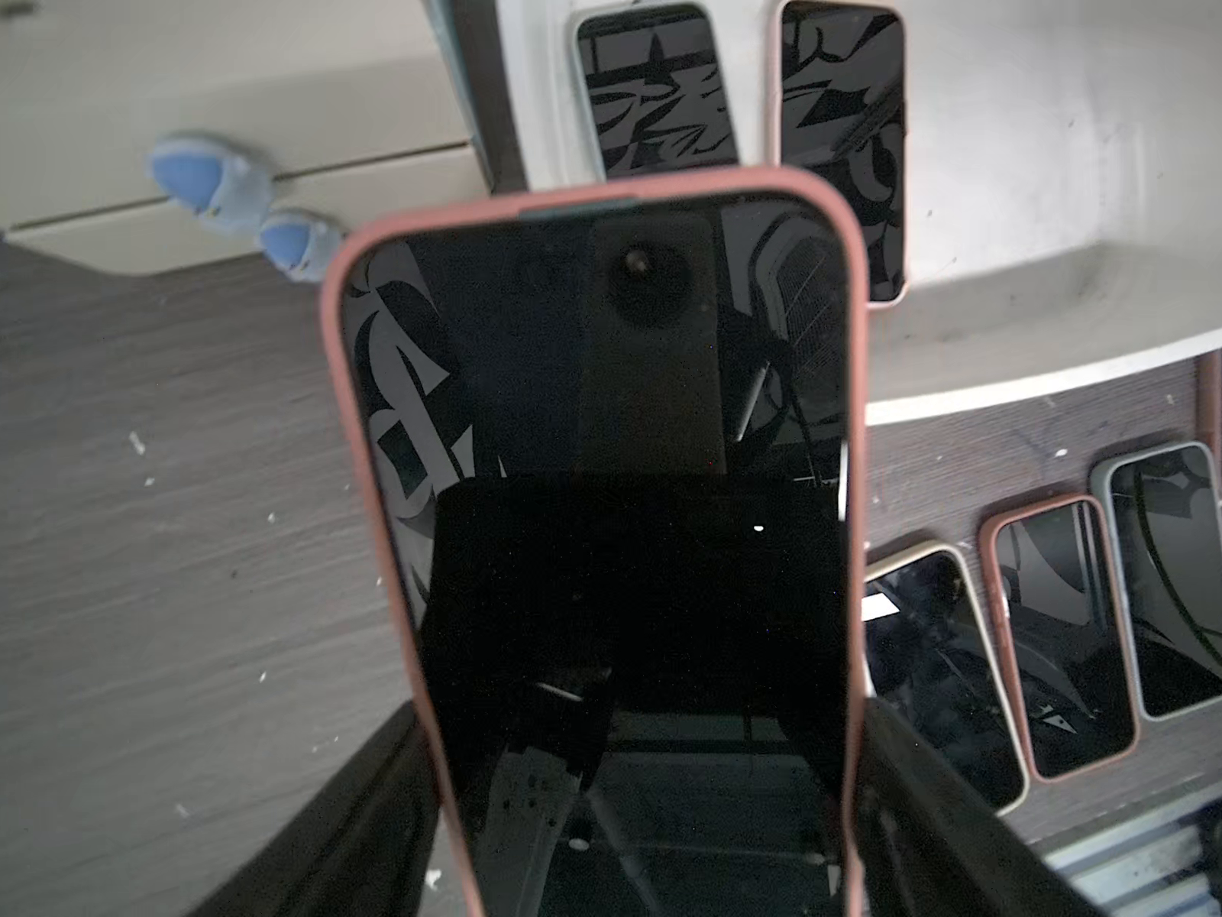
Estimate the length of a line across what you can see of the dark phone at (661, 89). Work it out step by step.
Physical size ≈ 6.5 cm
Edge pixels: (590, 104), (721, 78)
Apparent size = √((721 - 590)² + (104 - 78)²) = 134 px
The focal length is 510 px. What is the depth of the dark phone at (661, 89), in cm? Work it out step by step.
Distance from the camera = focal length × physical size / apparent size = 510 × 6.5 / 134 = 24.7 cm
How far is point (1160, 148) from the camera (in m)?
0.278
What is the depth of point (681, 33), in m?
0.246
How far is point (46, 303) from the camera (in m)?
0.235
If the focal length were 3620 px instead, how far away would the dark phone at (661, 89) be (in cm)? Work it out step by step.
Distance from the camera = focal length × physical size / apparent size = 3620 × 6.5 / 134 = 175.6 cm
